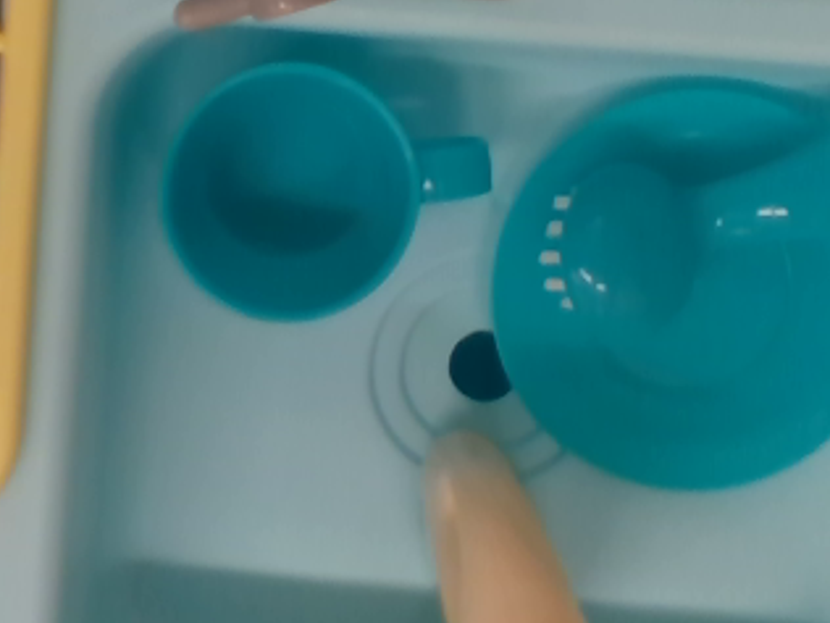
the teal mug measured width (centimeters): 5.7
